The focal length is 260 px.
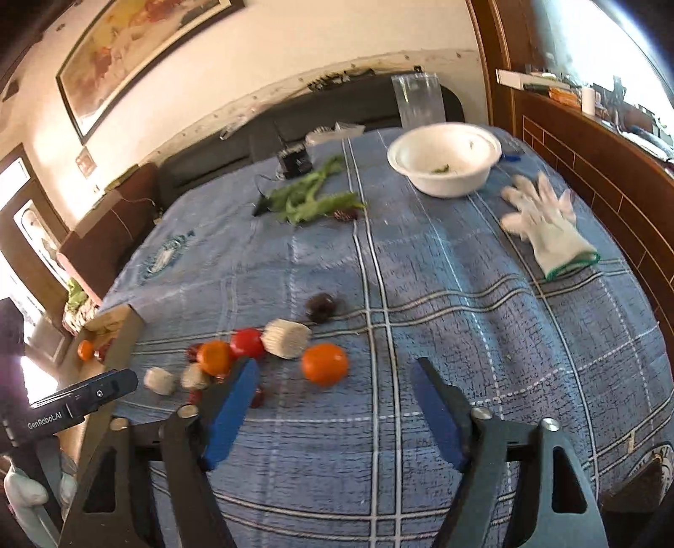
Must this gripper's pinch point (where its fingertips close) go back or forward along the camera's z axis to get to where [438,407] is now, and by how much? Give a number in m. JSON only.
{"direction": "back", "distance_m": 0.051}

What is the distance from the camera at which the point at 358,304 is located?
221mm

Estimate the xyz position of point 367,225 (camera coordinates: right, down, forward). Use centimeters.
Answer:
(4.0, -7.4, 28.6)

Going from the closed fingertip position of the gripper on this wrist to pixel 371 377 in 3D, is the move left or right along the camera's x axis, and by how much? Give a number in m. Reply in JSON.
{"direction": "right", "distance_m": 0.027}

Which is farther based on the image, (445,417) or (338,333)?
(338,333)

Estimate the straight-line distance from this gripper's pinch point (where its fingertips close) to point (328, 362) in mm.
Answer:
44

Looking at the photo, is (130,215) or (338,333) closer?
(338,333)

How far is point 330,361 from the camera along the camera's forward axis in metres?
0.172

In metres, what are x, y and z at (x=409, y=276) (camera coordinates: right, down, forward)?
(0.066, -0.013, 0.217)

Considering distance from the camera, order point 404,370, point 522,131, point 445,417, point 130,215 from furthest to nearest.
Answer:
1. point 130,215
2. point 522,131
3. point 404,370
4. point 445,417

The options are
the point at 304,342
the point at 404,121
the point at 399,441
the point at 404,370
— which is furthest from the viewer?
the point at 404,121

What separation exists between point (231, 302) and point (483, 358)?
0.246 metres

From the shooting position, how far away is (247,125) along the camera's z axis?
1.115 m

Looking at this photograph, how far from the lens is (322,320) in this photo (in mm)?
219

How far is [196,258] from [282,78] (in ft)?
4.374

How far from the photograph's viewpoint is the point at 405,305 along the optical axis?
8.08 inches

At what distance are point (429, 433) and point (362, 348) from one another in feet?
0.271

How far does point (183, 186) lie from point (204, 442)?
5.695 ft

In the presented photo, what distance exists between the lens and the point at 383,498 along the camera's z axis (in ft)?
0.381

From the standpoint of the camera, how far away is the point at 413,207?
0.277 m

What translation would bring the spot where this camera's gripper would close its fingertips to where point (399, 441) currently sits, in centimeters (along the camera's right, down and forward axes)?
(4.1, 5.9, 1.1)

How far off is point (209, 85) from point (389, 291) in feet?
5.663

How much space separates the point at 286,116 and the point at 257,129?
17.0cm

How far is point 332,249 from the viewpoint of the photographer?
27.3 cm

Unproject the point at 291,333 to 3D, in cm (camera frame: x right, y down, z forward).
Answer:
(-3.2, 3.2, 19.5)

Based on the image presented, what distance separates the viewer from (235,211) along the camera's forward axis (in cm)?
44.4

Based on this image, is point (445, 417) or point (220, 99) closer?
point (445, 417)
